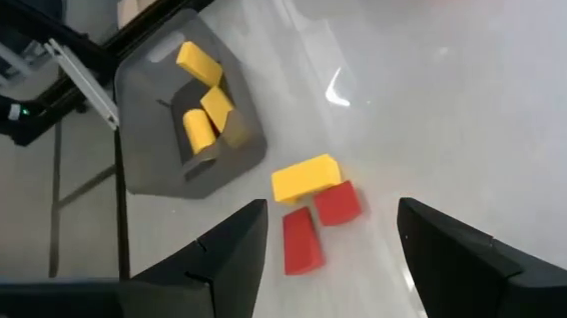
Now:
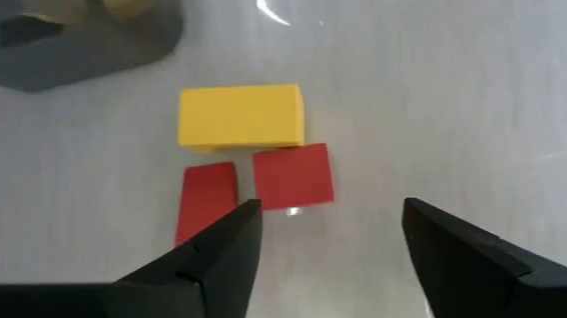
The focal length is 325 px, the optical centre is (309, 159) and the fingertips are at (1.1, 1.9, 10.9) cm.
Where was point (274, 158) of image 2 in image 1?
[324, 196]
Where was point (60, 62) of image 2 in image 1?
[212, 178]
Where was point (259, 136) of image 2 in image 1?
[313, 185]
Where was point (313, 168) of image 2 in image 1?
[345, 196]
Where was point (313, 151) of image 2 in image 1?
[343, 187]
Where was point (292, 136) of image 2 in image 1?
[328, 180]
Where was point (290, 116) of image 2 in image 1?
[324, 169]
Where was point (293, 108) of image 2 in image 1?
[325, 165]
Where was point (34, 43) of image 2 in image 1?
[203, 173]
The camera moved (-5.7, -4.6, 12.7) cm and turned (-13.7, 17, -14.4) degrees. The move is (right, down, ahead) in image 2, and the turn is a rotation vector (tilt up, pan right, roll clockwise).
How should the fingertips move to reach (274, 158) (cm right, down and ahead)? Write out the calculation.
In image 1: (324, 196)
Lens distortion: small
With the camera's turn undone = (324, 196) rotated by (13.7, -17, 14.4) degrees = (226, 108)
Disparity in y = 108 - 158 = -50 px
Pixels from centre = 108 - 159 = -51 px
Depth = (focal length · move down - pixels from centre · move ahead) / disparity = (325 · (-4.6) - (-51) · 12.7) / (-50) = (-1495 - (-647.7)) / (-50) = -847.3 / (-50) = 16.9 cm
Right of the camera = (x - centre x) · depth / focal length = (274 - 309) · 16.9 / 325 = -1.8 cm
Down from the camera = (y - centre y) · depth / focal length = (158 - 159) · 16.9 / 325 = -0.1 cm
From the fingertips = (right, down, depth) - fingertips = (-1.8, -0.1, 16.9) - (1.1, 1.9, 10.9) = (-2.9, -2.0, 6.0) cm
Between the fingers? no
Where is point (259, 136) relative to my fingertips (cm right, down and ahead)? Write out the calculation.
In image 1: (313, 185)
Lens distortion: small
With the camera's turn undone = (313, 185) rotated by (13.7, -17, 14.4) degrees = (217, 94)
Disparity in x = 217 - 259 = -42 px
Pixels from centre = 217 - 309 = -92 px
Depth = (focal length · move right - pixels from centre · move ahead) / disparity = (325 · (-5.7) - (-92) · 12.7) / (-42) = (-1852.5 - (-1168.4)) / (-42) = -684.1 / (-42) = 16.3 cm
Right of the camera = (x - centre x) · depth / focal length = (259 - 309) · 16.3 / 325 = -2.5 cm
Down from the camera = (y - centre y) · depth / focal length = (136 - 159) · 16.3 / 325 = -1.2 cm
From the fingertips = (right, down, depth) - fingertips = (-2.5, -1.2, 16.3) - (1.1, 1.9, 10.9) = (-3.6, -3.1, 5.4) cm
Between the fingers? no
